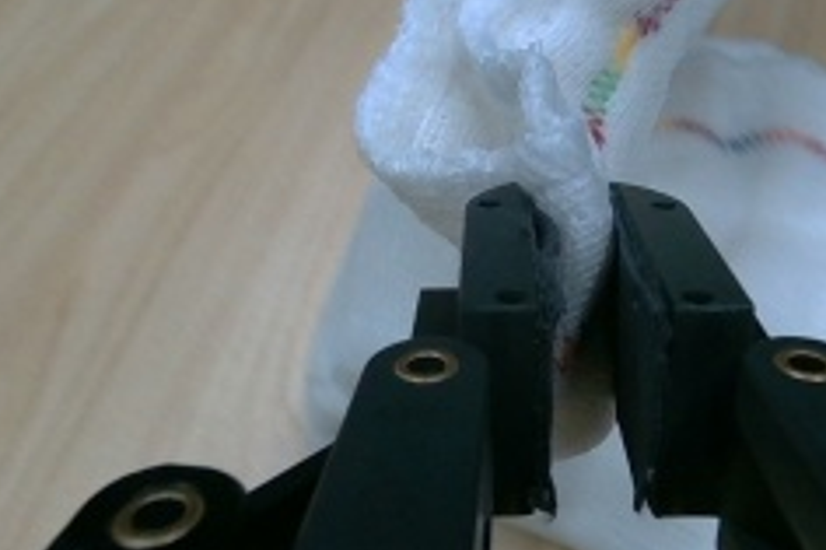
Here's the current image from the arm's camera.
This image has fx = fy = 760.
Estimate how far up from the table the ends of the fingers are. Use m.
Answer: 0.071 meters.
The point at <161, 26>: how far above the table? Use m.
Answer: 0.000 meters.
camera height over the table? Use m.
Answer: 0.161 meters.
